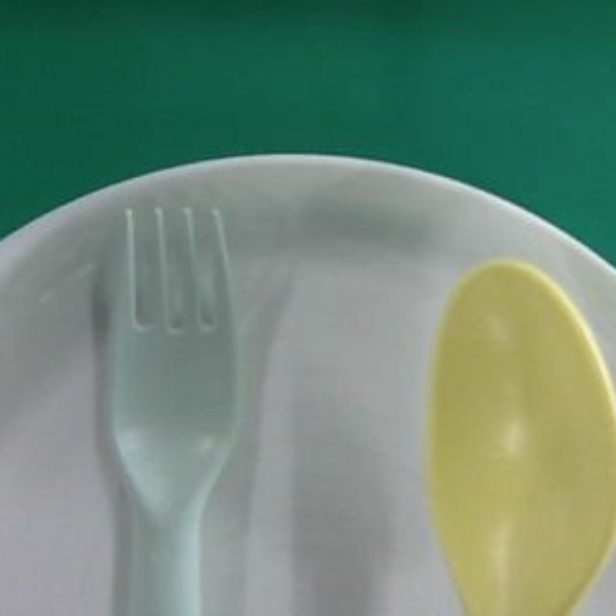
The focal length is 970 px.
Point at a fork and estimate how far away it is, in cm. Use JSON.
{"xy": [172, 383], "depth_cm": 18.3}
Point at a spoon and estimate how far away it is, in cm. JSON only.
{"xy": [529, 460], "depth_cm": 15.3}
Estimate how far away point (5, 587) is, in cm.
18.3
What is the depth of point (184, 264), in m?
0.182
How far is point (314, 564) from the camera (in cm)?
18.4
